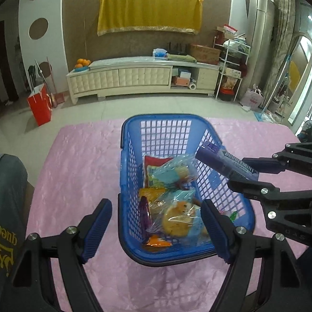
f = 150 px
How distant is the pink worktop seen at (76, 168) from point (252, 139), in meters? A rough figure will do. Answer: roughly 0.59 meters
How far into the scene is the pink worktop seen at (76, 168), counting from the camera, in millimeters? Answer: It's about 347 millimeters away.
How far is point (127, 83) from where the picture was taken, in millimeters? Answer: Maybe 1408 millimeters.
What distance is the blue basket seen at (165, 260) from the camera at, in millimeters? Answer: Roughly 122 millimeters.
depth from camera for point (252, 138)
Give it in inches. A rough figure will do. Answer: Close to 19 inches.
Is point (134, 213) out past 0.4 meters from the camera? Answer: no
